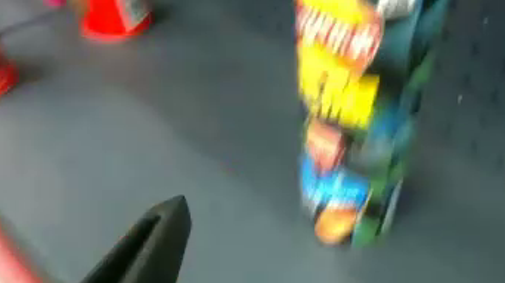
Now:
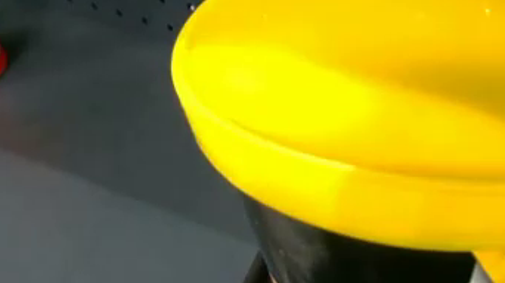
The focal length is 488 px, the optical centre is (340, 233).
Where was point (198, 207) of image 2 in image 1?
[242, 169]
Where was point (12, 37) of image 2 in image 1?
[160, 7]
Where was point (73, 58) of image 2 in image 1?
[198, 32]
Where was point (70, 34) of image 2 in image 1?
[203, 14]
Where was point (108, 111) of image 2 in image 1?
[207, 79]
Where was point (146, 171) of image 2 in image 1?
[215, 131]
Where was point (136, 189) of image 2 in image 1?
[202, 142]
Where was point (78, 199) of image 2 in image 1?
[158, 138]
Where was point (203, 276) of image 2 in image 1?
[222, 221]
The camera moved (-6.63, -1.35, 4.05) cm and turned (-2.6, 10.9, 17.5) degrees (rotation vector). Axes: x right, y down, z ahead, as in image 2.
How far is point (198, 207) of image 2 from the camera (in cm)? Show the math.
In image 1: (242, 169)
Lens distortion: small
With the camera's turn undone = (242, 169) rotated by (2.6, -10.9, -17.5) degrees = (121, 191)
Shift in x = 121 - 198 = -77 px
Pixels from centre = 121 - 340 = -219 px
Depth = (focal length * move right - pixels from centre * move ahead) / shift = (488 * (-6.63) - (-219) * 4.05) / (-77) = (-3235.44 - (-886.95)) / (-77) = -2348.49 / (-77) = 30.5 cm
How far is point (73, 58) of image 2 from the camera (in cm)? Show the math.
In image 1: (198, 32)
Lens distortion: small
With the camera's turn undone = (198, 32) rotated by (2.6, -10.9, -17.5) degrees = (22, 59)
Shift in x = 22 - 73 = -51 px
Pixels from centre = 22 - 340 = -318 px
Depth = (focal length * move right - pixels from centre * move ahead) / shift = (488 * (-6.63) - (-318) * 4.05) / (-51) = (-3235.44 - (-1287.9)) / (-51) = -1947.54 / (-51) = 38.2 cm
